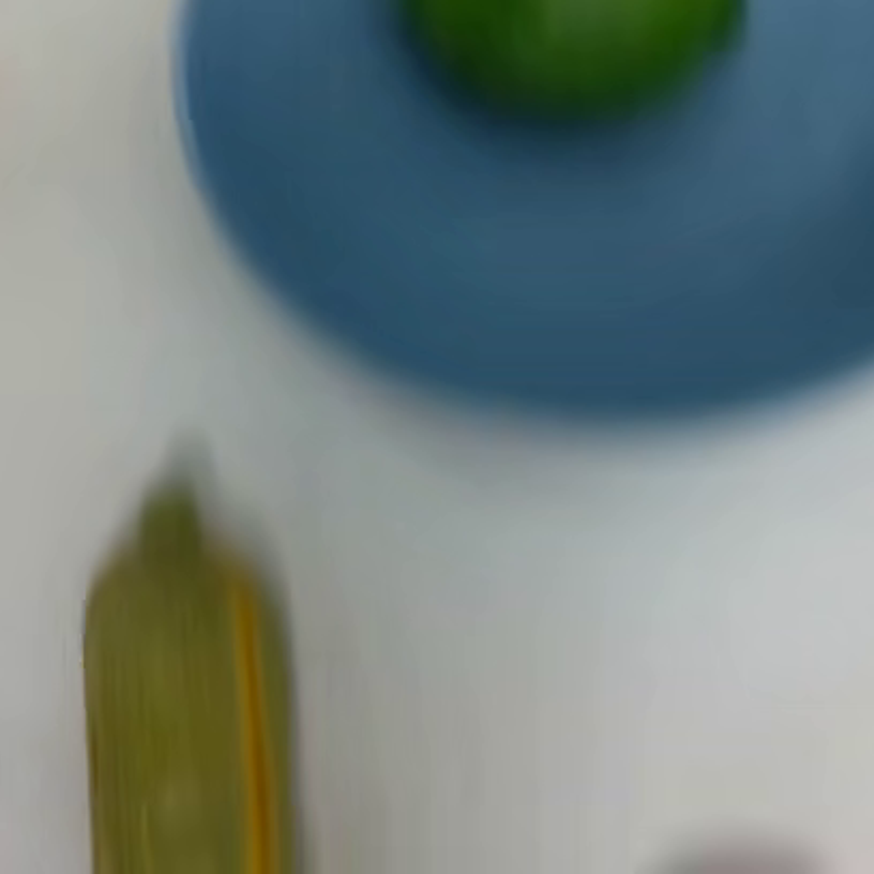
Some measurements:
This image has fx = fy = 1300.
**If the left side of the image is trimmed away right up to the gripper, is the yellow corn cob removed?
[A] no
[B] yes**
[B] yes

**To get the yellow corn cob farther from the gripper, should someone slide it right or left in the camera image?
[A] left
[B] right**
[A] left

